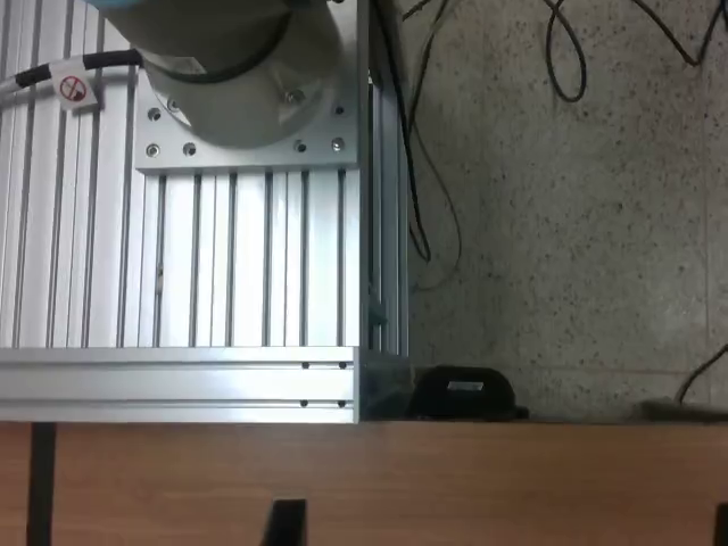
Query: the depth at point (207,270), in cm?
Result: 56.9 centimetres
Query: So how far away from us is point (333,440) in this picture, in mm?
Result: 589 millimetres
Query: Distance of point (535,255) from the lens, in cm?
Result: 128.9 centimetres
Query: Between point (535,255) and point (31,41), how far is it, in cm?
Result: 92.3 centimetres
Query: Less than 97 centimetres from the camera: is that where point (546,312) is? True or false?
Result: false
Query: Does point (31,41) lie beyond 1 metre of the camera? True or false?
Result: false
